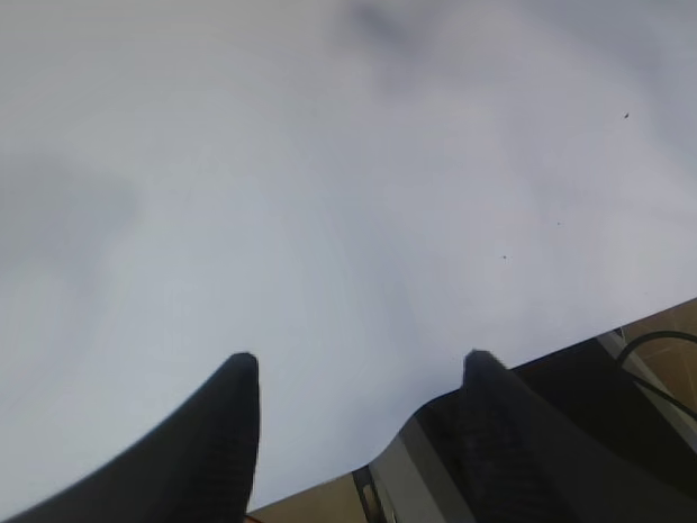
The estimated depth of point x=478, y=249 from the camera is 346 mm.
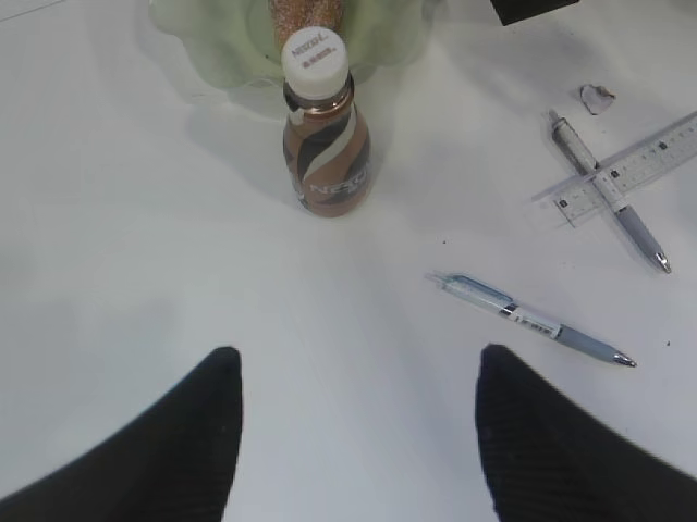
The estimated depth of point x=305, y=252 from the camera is 398 mm.
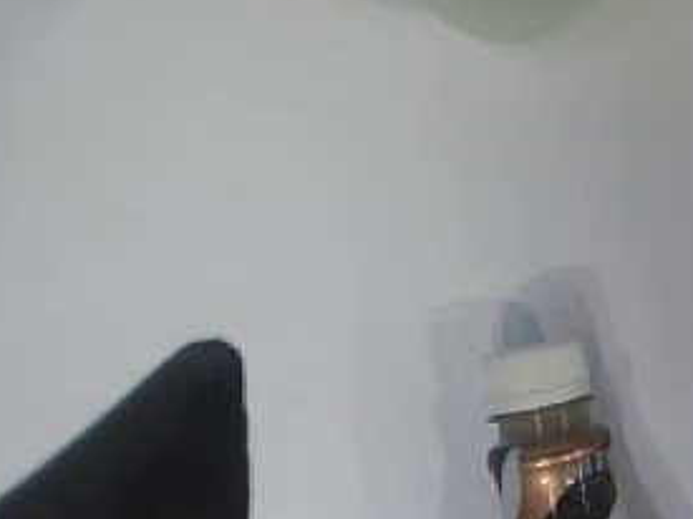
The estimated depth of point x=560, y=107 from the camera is 402 mm.
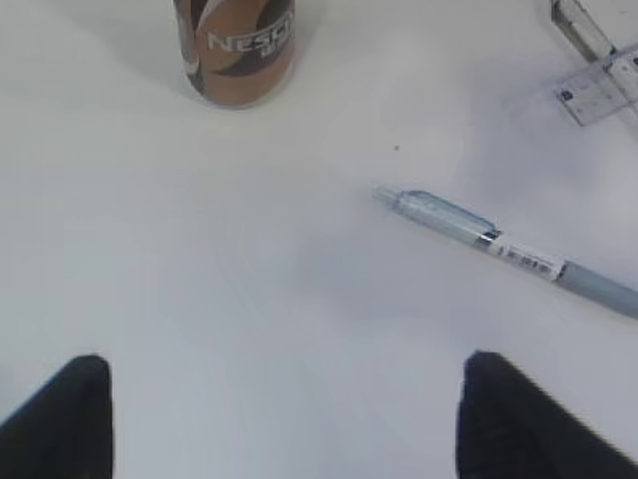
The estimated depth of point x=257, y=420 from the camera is 354 mm.
